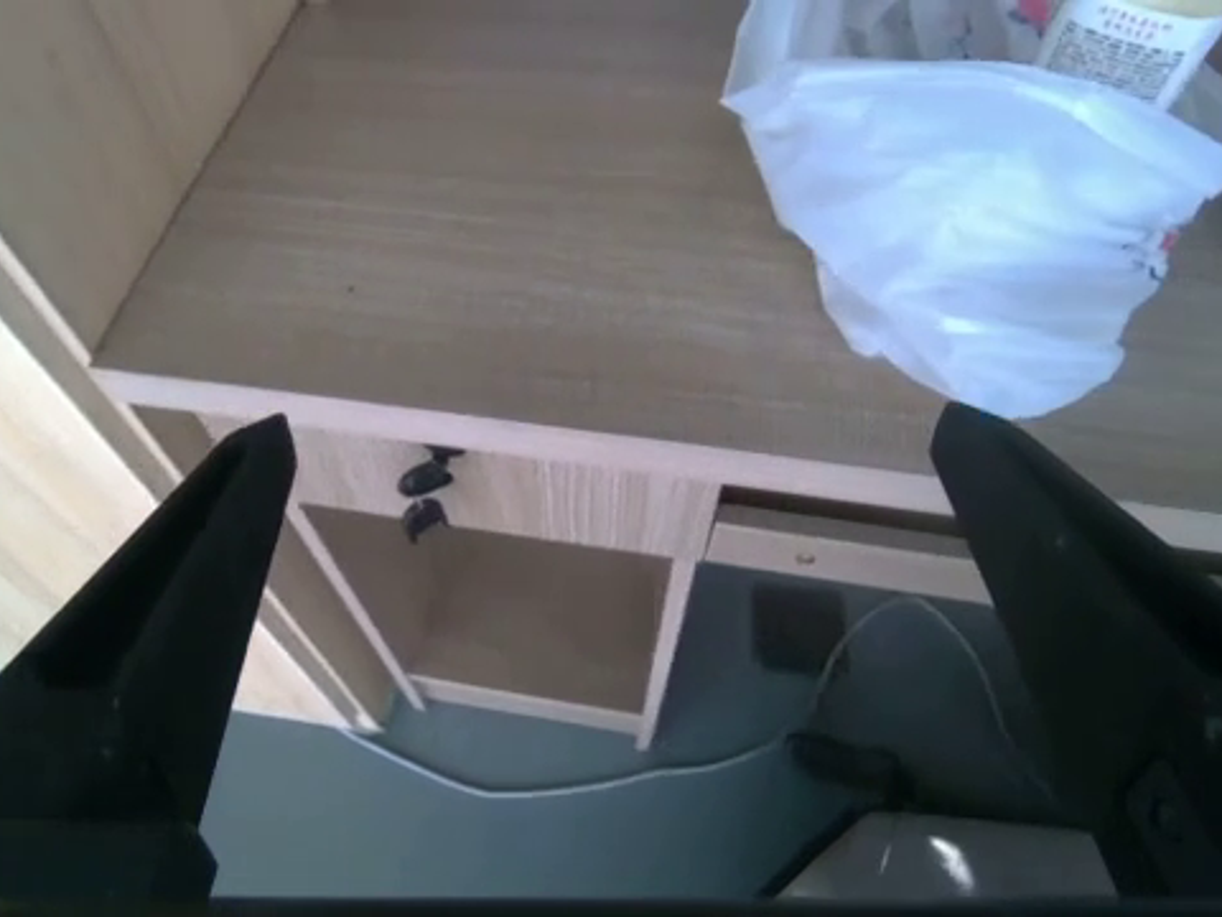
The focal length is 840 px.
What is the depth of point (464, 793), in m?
0.92
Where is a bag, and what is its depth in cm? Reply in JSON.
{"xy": [986, 189], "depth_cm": 29.7}
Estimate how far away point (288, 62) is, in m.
0.52
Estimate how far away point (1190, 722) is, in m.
0.08
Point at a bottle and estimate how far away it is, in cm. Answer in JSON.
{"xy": [1123, 42], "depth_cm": 32.1}
